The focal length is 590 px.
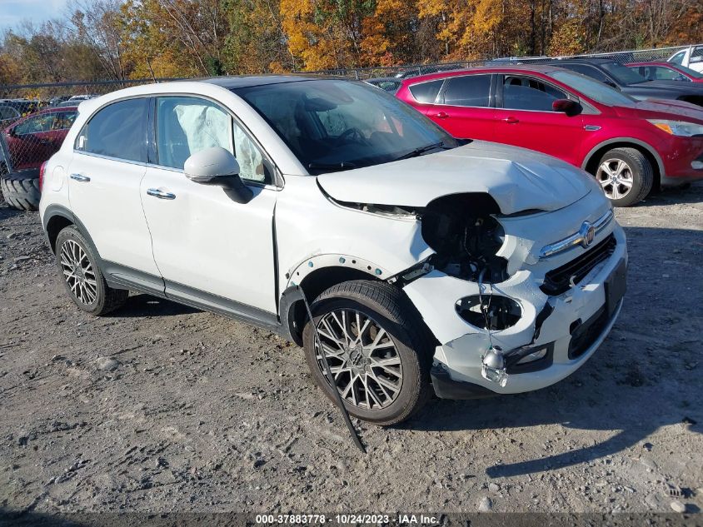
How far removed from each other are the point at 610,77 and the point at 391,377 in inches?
417

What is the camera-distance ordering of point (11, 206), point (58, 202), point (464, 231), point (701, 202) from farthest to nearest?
1. point (11, 206)
2. point (701, 202)
3. point (58, 202)
4. point (464, 231)

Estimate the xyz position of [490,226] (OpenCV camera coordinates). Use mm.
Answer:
(751, -203, 3194)

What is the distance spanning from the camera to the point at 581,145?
24.5 ft

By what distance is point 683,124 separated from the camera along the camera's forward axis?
716 centimetres

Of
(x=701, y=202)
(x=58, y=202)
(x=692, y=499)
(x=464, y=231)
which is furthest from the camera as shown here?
(x=701, y=202)

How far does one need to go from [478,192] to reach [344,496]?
1.60m

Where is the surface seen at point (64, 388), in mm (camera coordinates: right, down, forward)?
(-1950, 849, 4010)

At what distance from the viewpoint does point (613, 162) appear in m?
7.42

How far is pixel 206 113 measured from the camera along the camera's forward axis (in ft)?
12.6

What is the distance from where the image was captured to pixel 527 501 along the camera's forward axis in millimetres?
2639

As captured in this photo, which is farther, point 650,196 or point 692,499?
point 650,196

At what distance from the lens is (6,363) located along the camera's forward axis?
4.48 meters

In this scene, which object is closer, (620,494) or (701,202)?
(620,494)

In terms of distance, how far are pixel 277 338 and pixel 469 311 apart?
199 centimetres

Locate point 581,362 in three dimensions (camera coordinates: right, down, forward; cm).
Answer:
(119, 51, 306)

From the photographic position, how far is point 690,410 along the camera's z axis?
10.4ft

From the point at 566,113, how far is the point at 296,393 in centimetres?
538

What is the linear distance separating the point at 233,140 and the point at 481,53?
33.1m

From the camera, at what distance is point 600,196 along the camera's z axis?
3606 millimetres

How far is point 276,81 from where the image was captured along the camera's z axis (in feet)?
13.5

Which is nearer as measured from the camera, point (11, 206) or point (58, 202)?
point (58, 202)

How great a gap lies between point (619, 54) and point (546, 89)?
15.8 meters
